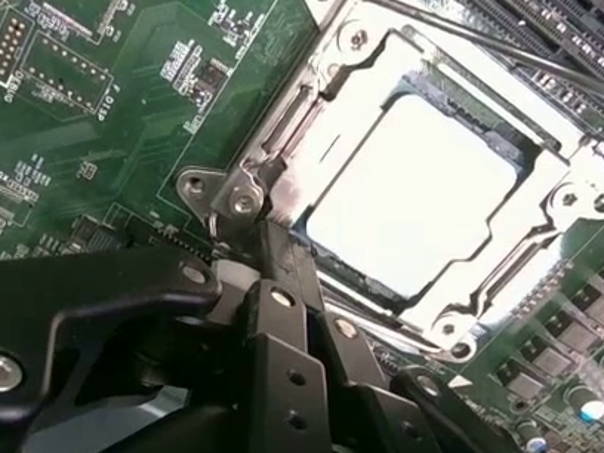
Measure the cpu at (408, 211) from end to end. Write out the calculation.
Real span ≈ 4.4 cm
Edges: (364, 271), (470, 129)
Apparent span = √((470 − 364)² + (271 − 129)²) = 177 px
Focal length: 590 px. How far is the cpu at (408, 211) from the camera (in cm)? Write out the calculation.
Depth = focal length × real span ÷ apparent span = 590 × 4.4 ÷ 177 = 14.7 cm
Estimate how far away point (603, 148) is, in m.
0.145
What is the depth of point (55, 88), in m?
0.144
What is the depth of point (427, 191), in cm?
14.8
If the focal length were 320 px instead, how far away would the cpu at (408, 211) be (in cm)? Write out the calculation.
Depth = focal length × real span ÷ apparent span = 320 × 4.4 ÷ 177 = 8.0 cm
